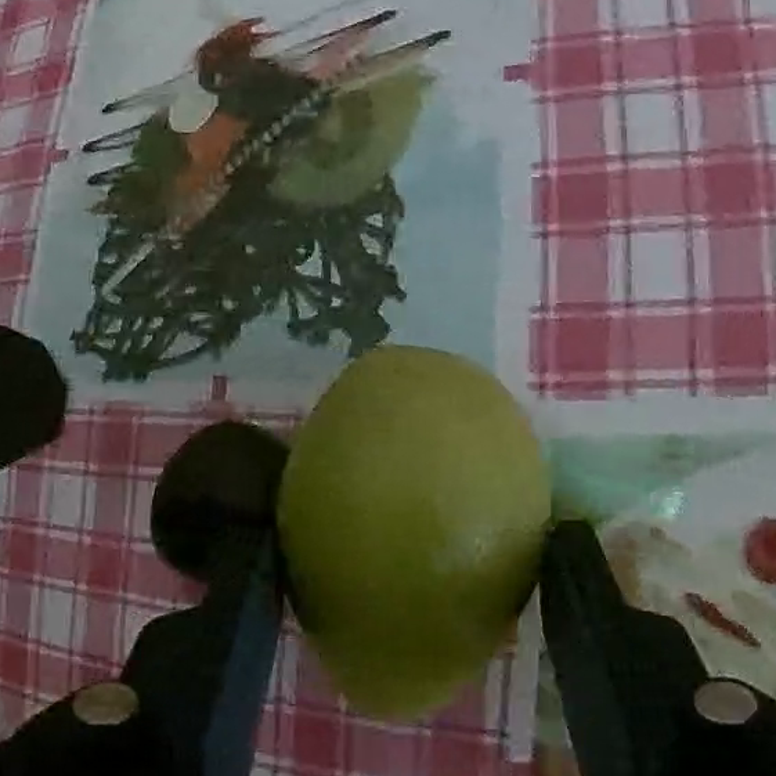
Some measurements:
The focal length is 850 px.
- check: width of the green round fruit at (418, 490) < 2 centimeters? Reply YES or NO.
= NO
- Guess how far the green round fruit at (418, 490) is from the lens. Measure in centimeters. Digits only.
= 11.1
